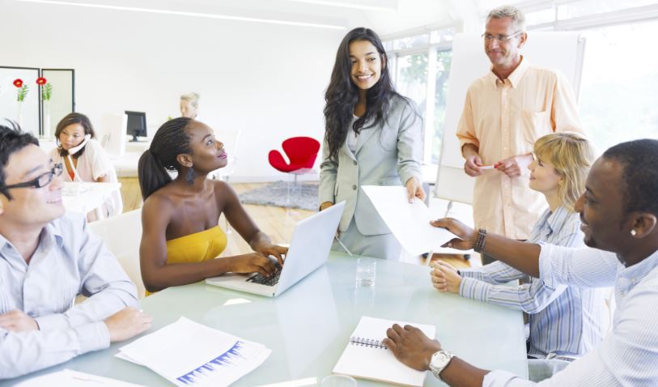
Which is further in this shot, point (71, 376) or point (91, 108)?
point (91, 108)

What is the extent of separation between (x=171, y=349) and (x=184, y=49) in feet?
25.4

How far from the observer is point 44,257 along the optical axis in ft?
4.47

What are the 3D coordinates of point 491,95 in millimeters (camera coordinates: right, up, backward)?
(830, 502, -2551)

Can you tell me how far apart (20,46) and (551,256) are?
27.4ft

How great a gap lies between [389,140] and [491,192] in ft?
2.43

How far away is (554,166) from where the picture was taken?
1760mm

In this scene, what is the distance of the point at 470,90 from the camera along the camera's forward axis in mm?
2680

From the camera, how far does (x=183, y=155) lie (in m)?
1.94

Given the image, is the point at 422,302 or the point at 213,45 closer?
the point at 422,302

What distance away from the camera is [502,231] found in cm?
253

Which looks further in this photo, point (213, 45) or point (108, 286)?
point (213, 45)

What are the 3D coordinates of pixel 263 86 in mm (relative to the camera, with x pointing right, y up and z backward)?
(-1142, 1867, -8703)

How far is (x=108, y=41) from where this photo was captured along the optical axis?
7867 mm

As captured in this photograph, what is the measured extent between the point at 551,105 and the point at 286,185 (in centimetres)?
643

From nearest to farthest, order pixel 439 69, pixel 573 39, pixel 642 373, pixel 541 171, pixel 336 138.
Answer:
pixel 642 373 < pixel 541 171 < pixel 336 138 < pixel 573 39 < pixel 439 69

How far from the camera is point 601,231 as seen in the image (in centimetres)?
106

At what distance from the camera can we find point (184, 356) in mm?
1166

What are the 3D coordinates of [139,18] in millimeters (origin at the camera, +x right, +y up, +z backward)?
(-3005, 2780, -7930)

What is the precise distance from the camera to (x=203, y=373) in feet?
3.59

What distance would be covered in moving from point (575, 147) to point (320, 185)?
1.05 m

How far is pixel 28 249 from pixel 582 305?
65.3 inches

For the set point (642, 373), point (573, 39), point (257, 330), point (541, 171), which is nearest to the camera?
point (642, 373)
